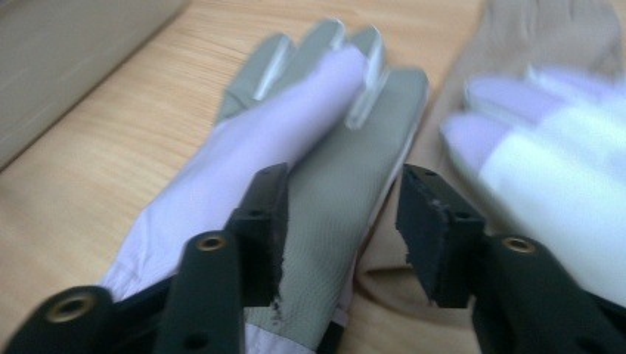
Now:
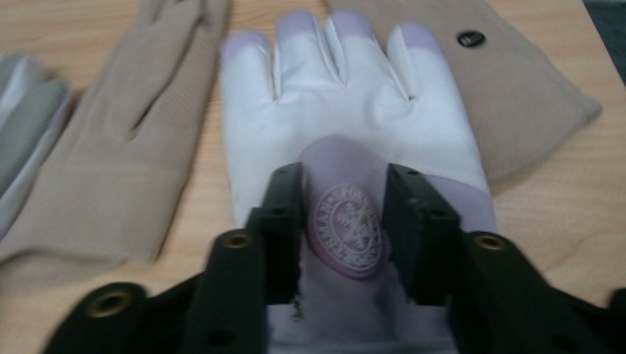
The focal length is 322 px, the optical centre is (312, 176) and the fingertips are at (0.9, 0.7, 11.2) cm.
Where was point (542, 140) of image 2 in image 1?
out of view
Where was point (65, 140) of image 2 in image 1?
[431, 142]
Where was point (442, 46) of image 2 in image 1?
out of view
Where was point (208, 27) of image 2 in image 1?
[616, 56]
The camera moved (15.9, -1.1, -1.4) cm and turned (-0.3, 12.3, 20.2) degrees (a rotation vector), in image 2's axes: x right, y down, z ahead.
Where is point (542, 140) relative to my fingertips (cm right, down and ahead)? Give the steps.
Same point in image 1: out of view, so can't triangulate
Estimated depth ≈ 13.7 cm
Right of the camera = (x − centre x) × depth / focal length = (542 − 312) × 13.7 / 322 = 9.8 cm
Down from the camera = (y − centre y) × depth / focal length = (140 − 176) × 13.7 / 322 = -1.5 cm
Offset = (right, down, depth) − fingertips = (9.8, -1.5, 13.7) − (0.9, 0.7, 11.2) = (8.9, -2.2, 2.5) cm
If I closed now, would that point be between the fingertips? no
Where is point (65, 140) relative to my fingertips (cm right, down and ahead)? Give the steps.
Same point in image 1: (431, 142)
Lens distortion: small
Without the rotation = (431, 142) rotated by (0.3, -12.3, -20.2) degrees = (340, 117)
Disparity in x = 340 − 65 = 275 px
Pixels from centre = 340 − 312 = 28 px
Depth = (focal length × move right − pixels from centre × move ahead) / disparity = (322 × 15.9 − 28 × (-1.4)) / 275 = (5119.8 − (-39.2)) / 275 = 5159 / 275 = 18.8 cm
Right of the camera ≈ -14.6 cm
Down from the camera ≈ -2.1 cm
Offset = (right, down, depth) − fingertips = (-14.6, -2.1, 18.8) − (0.9, 0.7, 11.2) = (-15.5, -2.8, 7.6) cm
If I closed now, would that point be between the fingertips? no
